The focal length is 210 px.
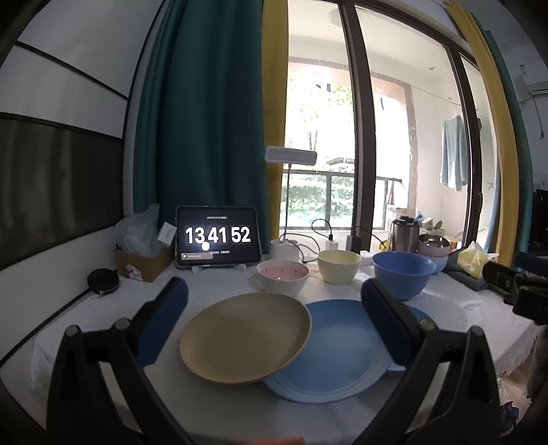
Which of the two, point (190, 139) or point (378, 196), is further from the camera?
point (378, 196)

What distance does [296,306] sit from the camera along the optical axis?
30.3 cm

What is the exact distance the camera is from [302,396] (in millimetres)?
176

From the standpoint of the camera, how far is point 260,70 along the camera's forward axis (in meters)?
0.506

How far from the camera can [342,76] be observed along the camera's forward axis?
1.918 m

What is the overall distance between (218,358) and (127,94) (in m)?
0.698

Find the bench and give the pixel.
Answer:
[223,404]

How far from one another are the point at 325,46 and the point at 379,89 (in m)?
0.830

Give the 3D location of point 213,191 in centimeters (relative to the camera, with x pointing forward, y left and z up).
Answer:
(63.8, 18.5, 9.2)

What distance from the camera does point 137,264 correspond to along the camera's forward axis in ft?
1.376

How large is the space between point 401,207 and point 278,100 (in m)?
2.264

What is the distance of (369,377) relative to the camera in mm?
190

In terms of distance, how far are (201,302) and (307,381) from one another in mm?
267

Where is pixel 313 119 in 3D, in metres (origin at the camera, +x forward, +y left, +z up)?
(2.072, -0.438, 1.107)

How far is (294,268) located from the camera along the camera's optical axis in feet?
1.642

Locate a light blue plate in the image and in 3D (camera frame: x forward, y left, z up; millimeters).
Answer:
[339,356], at (242, -94, -192)

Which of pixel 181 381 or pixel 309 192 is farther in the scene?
pixel 309 192

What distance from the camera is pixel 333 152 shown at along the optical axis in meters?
2.142

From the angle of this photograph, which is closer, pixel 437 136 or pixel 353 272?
pixel 353 272
